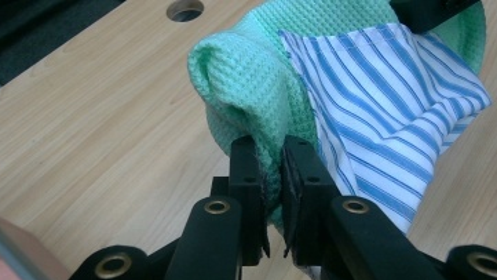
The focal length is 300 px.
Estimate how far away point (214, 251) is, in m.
0.061
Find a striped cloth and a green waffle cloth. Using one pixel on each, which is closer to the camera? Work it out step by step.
Striped cloth: at (398, 95), depth ≈ 12.1 cm
Green waffle cloth: at (247, 82), depth ≈ 9.7 cm
Comparison: 9.7 < 12.1
Answer: green waffle cloth
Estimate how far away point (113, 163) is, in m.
0.282
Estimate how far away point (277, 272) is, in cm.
22.5
